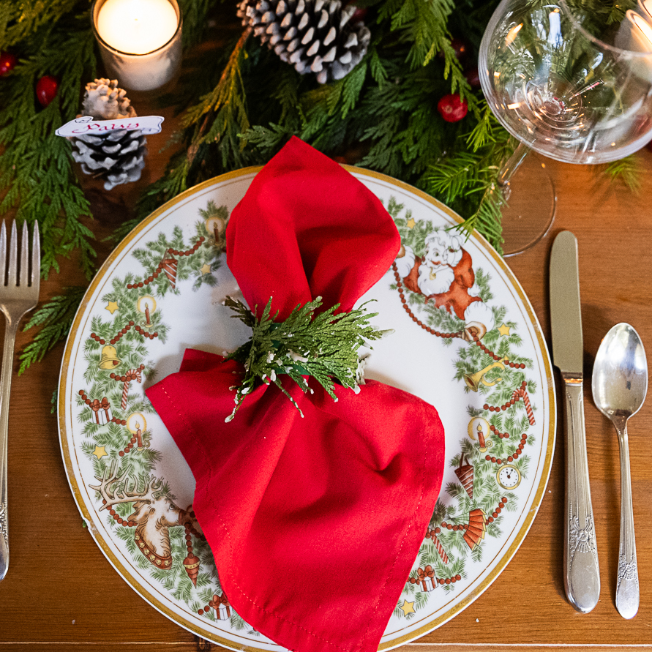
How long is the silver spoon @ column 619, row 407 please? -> 160 millimetres
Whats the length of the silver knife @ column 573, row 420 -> 206 millimetres
